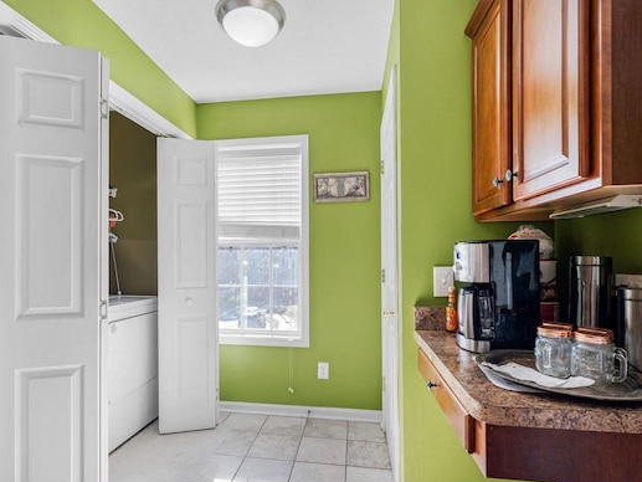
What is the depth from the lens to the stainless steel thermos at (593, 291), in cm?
114.6
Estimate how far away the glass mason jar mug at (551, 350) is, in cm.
101.9
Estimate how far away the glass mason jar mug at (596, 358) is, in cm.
93.3
